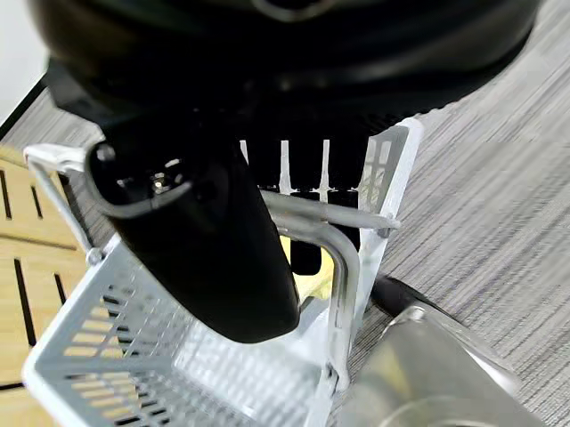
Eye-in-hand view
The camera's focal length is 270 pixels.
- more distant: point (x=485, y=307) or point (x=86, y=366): point (x=485, y=307)
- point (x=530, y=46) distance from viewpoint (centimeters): 63.8
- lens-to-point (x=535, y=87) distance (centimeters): 60.4
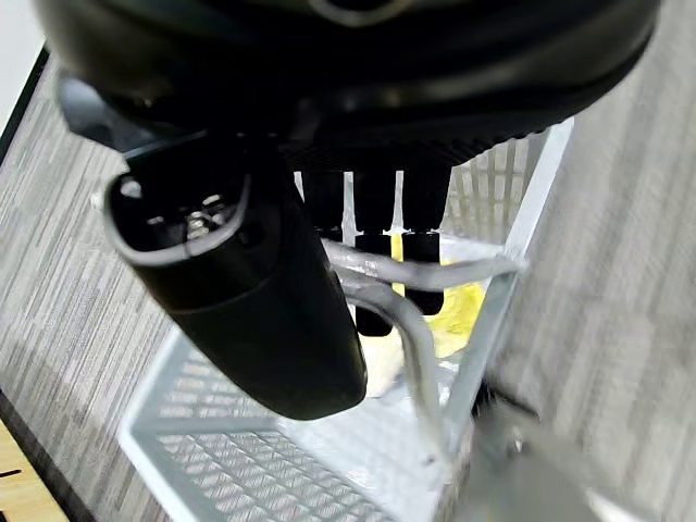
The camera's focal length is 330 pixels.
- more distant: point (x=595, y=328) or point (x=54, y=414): point (x=54, y=414)
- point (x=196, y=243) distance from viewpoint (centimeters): 5.9
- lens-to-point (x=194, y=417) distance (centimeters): 34.3
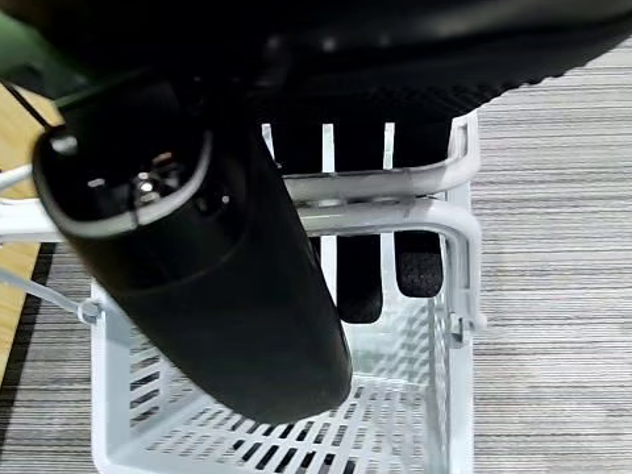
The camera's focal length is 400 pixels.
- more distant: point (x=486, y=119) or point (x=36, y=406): point (x=486, y=119)
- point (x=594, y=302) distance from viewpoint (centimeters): 62.0
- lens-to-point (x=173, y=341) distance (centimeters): 7.6
